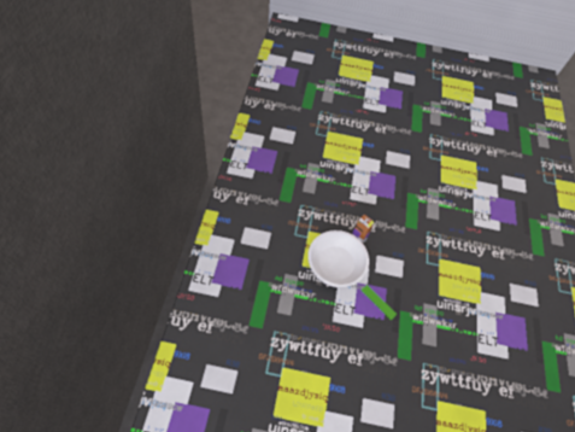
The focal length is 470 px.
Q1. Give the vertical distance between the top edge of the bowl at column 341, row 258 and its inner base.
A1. 22 millimeters.

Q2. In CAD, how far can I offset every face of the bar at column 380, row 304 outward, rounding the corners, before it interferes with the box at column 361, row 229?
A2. 80 millimeters.

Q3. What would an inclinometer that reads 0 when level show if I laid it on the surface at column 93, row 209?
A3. 90 degrees.

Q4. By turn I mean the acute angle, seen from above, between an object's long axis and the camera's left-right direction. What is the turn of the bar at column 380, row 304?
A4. 47 degrees.

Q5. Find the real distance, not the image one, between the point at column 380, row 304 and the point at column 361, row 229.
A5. 140 millimeters.

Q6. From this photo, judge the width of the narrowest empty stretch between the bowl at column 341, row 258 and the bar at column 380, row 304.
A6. 21 millimeters.

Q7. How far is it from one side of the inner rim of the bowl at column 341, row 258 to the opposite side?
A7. 105 millimeters.

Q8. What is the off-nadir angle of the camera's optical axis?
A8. 30 degrees.

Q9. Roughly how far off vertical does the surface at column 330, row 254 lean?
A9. 89 degrees.

